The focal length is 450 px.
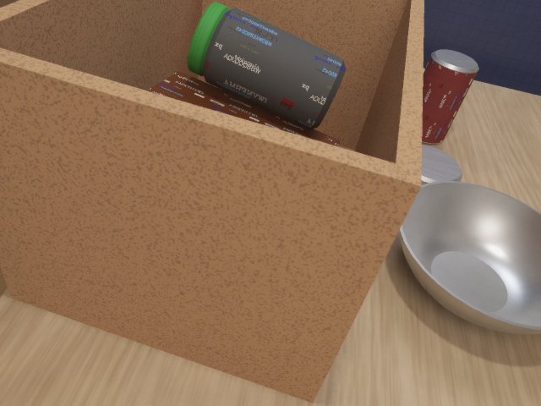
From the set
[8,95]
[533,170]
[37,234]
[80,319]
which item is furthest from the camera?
[533,170]

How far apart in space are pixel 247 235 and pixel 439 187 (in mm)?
318

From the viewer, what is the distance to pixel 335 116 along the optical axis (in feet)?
1.982

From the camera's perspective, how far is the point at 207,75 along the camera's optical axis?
1.329ft

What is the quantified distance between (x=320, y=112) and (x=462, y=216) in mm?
232

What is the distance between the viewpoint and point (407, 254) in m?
0.418

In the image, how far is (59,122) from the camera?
24.3cm

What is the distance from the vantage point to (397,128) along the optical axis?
25.2 cm

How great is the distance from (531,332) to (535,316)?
6.6cm

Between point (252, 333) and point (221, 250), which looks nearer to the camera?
point (221, 250)

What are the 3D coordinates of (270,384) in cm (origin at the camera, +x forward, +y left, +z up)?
(35.1, 0.0, -14.0)

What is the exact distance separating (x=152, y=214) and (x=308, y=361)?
15.1cm

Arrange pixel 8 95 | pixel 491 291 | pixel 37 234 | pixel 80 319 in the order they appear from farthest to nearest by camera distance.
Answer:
pixel 491 291 > pixel 80 319 > pixel 37 234 > pixel 8 95

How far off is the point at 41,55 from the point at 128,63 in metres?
0.123

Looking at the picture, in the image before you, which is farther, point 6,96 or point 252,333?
point 252,333

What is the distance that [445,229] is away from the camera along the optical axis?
1.681ft

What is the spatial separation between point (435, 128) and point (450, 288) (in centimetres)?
28.1

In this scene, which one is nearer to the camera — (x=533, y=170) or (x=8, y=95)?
(x=8, y=95)

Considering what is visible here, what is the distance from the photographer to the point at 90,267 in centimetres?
31.8

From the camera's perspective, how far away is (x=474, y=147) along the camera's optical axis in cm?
69.5

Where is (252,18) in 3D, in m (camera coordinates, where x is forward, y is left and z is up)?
(0.397, 0.016, 0.161)

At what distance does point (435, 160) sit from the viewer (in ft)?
1.908

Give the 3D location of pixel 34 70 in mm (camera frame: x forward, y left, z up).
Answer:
(228, 118, 66)
